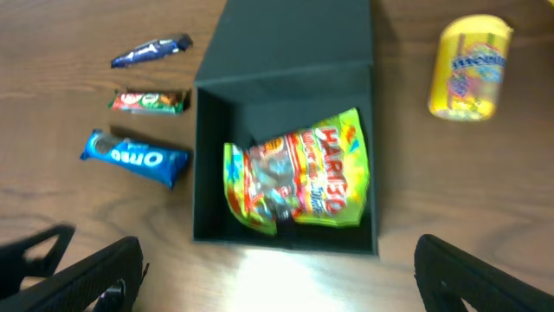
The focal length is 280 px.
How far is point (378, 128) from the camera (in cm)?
33.4
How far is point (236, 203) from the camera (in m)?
0.344
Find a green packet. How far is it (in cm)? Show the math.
Location: (297, 178)
Opposite edges: (286, 134), (307, 222)
Size in pixels = √((307 − 286)² + (222 − 134)²) = 90 px
True size ≈ 10.7 cm
Depth = focal length × true size / size in pixels = 280 × 10.7 / 90 = 33.3 cm
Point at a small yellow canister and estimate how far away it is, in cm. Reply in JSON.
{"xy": [470, 64], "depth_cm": 25.9}
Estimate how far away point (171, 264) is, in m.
0.410
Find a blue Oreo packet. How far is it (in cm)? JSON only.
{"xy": [157, 163], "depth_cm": 39.2}
